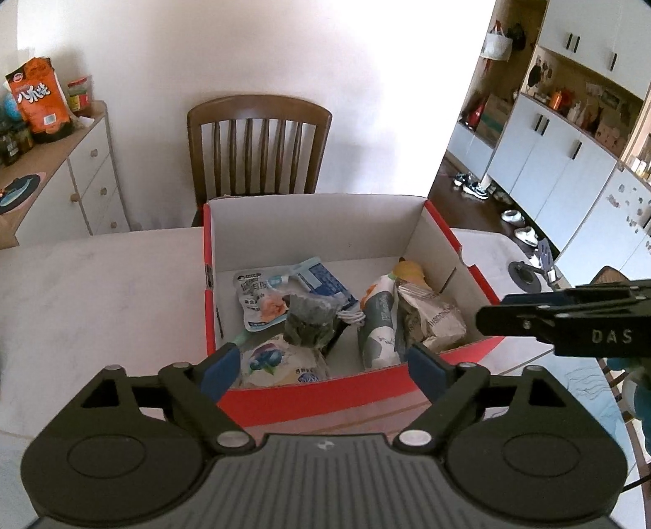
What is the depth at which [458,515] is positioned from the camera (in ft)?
0.115

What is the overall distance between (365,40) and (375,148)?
0.431 m

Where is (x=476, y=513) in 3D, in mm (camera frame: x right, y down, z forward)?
(25, 41, 34)

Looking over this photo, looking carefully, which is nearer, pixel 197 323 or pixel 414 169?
pixel 197 323

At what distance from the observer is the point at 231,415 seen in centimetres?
21.7

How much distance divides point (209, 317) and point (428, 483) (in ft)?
0.680

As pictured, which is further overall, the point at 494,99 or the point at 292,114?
the point at 494,99

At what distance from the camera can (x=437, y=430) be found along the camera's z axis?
0.199 ft

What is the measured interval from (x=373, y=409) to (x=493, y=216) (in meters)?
2.414

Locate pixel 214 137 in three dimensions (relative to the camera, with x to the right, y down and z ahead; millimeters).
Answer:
(-357, -413, 901)

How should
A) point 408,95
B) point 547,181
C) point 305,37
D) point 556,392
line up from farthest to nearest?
point 547,181, point 408,95, point 305,37, point 556,392

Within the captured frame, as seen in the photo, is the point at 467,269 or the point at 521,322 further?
the point at 467,269

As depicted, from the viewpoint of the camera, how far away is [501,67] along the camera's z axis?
6.780ft

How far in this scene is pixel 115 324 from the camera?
303 millimetres

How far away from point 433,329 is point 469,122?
2840mm

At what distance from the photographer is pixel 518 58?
1.899 metres

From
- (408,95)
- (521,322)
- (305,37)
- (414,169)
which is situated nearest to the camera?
(521,322)

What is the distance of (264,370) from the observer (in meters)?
0.254

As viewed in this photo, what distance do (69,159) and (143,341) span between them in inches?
23.35

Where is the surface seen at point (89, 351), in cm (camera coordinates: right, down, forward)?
(-27.1, 9.7, 27.0)

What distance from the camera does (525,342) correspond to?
0.391 m

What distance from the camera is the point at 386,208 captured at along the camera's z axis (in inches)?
15.21

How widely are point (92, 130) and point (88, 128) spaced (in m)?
0.017
